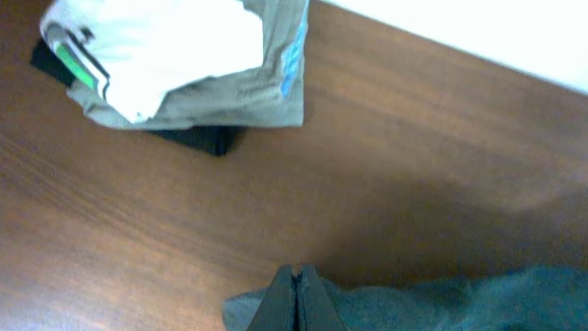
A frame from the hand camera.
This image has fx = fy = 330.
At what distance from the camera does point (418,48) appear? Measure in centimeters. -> 49.9 cm or so.
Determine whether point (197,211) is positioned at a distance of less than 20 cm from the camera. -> no
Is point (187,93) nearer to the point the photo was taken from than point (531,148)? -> yes
